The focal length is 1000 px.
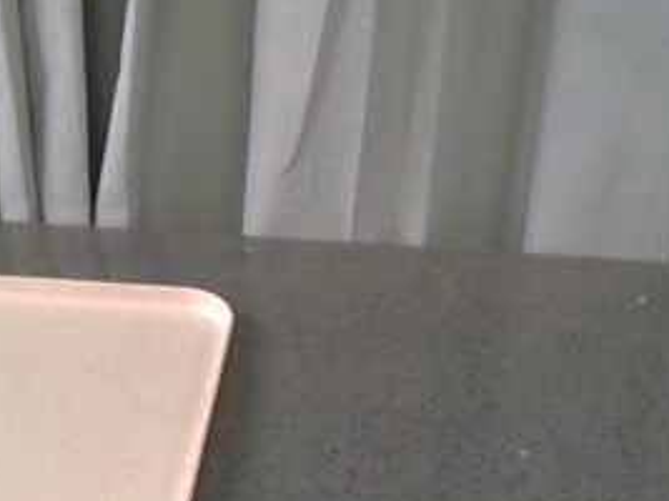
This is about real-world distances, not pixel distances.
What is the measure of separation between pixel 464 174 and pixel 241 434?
0.880 ft

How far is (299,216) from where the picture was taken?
0.69 m

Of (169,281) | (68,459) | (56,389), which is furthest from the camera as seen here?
(169,281)

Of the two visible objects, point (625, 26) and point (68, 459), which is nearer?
point (68, 459)

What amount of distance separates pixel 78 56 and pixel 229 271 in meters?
0.17

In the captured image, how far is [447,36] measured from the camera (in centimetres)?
62.6

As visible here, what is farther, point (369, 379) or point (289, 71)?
point (289, 71)

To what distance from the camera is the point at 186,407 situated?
1.708 ft

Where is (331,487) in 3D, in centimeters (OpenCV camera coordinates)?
(-0.2, 11.3, 47.1)

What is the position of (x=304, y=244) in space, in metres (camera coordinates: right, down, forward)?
(-0.022, -0.003, 0.701)

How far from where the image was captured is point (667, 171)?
645 mm

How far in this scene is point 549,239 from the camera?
0.69 meters

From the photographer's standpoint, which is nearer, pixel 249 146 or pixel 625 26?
pixel 625 26

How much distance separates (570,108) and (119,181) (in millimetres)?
299

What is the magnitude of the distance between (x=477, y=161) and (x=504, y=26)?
9.0 centimetres

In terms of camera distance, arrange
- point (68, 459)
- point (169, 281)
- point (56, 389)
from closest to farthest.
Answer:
point (68, 459) < point (56, 389) < point (169, 281)

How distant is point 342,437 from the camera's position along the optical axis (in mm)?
508

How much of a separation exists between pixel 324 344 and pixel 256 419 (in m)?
0.09

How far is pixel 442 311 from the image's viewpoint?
2.060 ft

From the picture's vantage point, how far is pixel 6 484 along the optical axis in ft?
1.49

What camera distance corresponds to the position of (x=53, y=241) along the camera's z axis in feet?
2.26

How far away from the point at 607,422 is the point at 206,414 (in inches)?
8.23

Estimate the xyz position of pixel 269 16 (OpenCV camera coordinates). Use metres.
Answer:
(-0.041, -0.140, 0.616)
